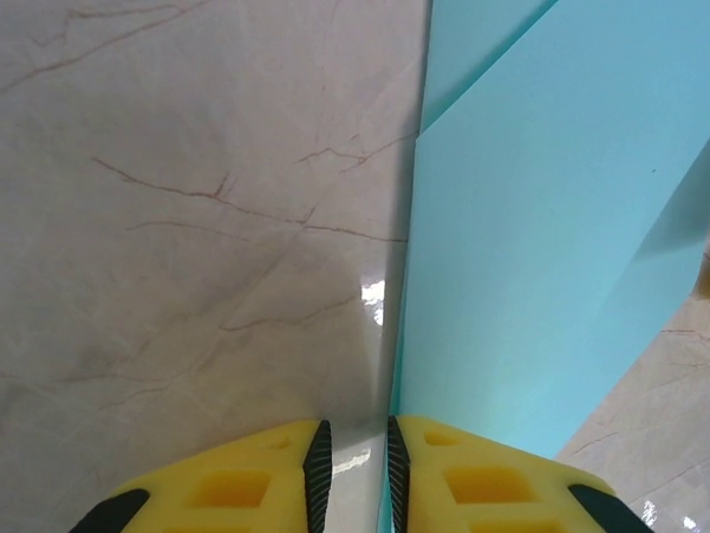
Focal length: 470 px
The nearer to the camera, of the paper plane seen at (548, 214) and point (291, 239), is point (291, 239).
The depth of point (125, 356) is 7.1 cm.
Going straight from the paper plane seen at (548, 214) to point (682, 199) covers 4.6 cm.
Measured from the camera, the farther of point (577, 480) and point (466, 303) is point (466, 303).
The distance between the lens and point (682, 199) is 11.6 cm.
